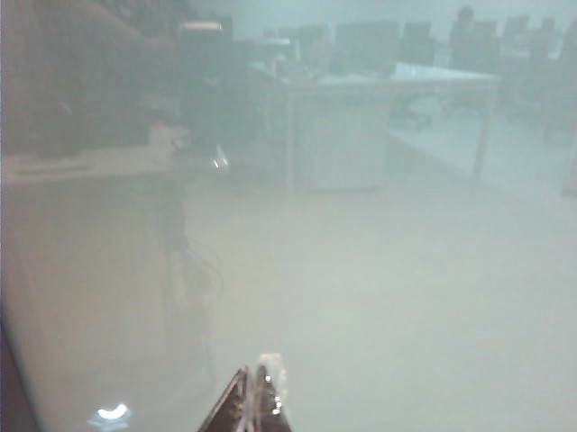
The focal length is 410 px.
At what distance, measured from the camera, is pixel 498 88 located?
0.848 feet

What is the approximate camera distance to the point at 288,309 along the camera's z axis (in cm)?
30.6

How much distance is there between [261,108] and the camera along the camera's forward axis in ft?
0.81

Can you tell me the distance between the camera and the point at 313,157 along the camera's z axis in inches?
10.30

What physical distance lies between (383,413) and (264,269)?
0.583 feet

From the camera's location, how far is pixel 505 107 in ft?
0.86

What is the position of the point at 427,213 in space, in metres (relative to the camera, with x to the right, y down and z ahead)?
(0.094, -0.001, 0.286)

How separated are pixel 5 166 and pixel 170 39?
5.40 inches

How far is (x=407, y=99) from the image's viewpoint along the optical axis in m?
0.25

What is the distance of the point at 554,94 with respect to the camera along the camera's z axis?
0.26 metres

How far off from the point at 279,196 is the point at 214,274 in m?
0.07

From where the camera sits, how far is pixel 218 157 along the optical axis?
25.6cm

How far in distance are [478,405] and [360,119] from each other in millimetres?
279

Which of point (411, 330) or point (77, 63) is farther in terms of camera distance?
point (411, 330)

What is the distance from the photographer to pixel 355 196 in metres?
0.28

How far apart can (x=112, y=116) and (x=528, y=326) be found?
0.34 meters

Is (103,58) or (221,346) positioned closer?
(103,58)

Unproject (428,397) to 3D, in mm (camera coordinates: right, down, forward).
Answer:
(116, 157, 353)

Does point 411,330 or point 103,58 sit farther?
point 411,330

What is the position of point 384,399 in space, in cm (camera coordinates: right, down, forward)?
(7.7, 15.7, 34.9)

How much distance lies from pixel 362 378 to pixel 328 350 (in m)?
0.04
